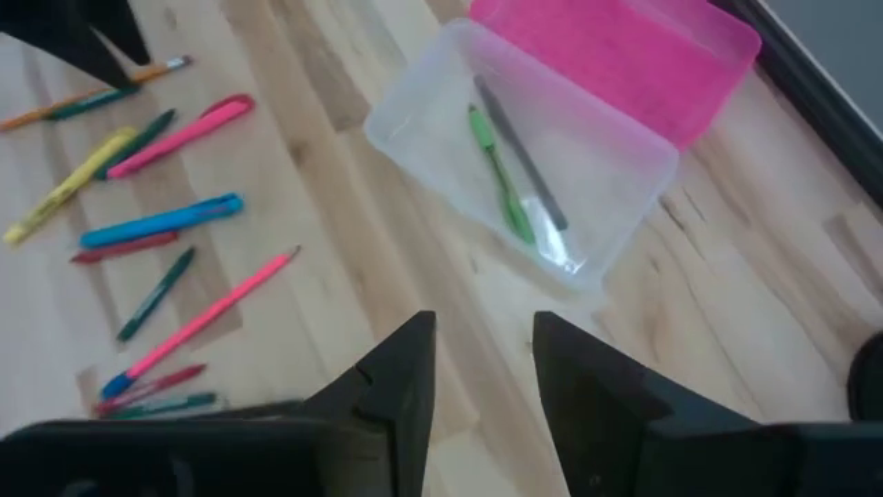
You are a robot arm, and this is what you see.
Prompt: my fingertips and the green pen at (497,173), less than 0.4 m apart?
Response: yes

